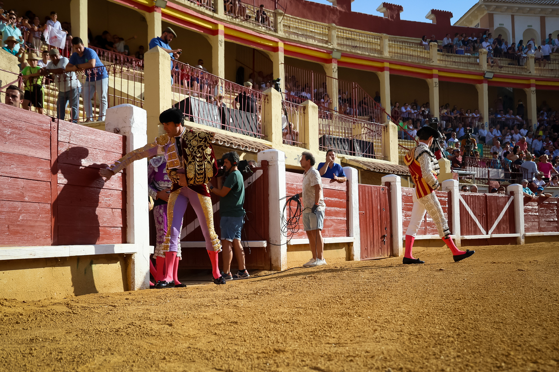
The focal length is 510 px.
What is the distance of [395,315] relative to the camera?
319 centimetres

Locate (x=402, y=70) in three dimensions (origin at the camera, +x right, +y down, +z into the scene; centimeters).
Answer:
(580, -545, 2383)

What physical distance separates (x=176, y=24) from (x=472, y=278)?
1525 centimetres

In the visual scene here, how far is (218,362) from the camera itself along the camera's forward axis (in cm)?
238

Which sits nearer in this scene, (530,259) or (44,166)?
(44,166)

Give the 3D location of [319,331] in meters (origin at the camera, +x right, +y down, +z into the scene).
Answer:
(0.23, 0.83, 2.90)

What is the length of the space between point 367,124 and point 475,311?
12.6m

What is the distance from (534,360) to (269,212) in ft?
16.6

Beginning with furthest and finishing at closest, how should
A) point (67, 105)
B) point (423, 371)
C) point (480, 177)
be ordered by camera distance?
1. point (480, 177)
2. point (67, 105)
3. point (423, 371)

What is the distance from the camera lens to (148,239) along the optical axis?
517 cm

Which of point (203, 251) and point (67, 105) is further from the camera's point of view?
point (67, 105)

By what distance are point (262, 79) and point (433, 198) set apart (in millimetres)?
15522

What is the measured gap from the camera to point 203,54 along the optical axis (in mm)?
20578

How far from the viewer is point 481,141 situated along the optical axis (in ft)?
80.1

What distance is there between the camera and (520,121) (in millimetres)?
26484

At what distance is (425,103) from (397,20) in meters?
4.71

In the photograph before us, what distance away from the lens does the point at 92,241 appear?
461cm

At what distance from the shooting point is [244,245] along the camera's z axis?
7.03 metres

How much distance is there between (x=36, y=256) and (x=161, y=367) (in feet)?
6.87

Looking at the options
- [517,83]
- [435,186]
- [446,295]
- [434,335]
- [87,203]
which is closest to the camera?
[434,335]

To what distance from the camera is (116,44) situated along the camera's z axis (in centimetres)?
1625

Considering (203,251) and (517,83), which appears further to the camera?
(517,83)

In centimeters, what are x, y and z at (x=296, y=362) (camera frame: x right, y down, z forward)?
(8, 81, 233)
